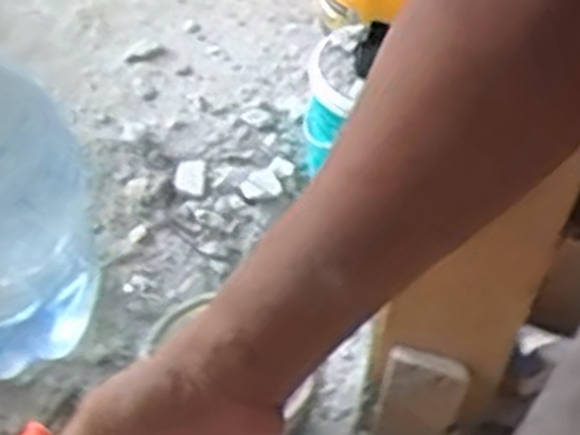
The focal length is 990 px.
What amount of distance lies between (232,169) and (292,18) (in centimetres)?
34.1

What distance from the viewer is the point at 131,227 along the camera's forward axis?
128.7 centimetres

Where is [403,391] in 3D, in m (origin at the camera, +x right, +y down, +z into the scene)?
(0.114, 0.174, 0.988)

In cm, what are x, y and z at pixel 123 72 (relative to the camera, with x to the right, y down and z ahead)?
(-24.8, -21.6, 148.5)

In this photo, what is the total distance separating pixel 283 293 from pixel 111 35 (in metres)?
1.165

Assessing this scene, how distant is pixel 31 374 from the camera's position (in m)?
1.134

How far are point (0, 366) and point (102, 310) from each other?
13.0 centimetres

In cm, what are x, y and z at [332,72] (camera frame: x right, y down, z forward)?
(5.2, -18.0, 124.1)

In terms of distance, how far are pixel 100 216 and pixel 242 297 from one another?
0.862 meters

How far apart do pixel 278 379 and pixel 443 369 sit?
51.7cm

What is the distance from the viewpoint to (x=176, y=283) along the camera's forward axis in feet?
4.074

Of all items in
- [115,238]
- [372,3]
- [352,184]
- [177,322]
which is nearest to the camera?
[352,184]

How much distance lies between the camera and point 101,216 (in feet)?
4.235

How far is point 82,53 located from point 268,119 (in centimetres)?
30.9

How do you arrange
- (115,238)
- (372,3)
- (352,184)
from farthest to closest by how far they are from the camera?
1. (372,3)
2. (115,238)
3. (352,184)

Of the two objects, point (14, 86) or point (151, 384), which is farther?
point (14, 86)

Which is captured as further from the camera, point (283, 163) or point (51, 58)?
point (51, 58)

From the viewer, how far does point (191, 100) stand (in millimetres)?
1459

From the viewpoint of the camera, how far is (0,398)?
3.661 ft

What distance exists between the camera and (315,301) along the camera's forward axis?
17.60 inches

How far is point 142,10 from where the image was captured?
1585 mm

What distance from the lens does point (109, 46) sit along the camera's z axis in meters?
1.527

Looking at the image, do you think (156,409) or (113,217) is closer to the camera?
(156,409)
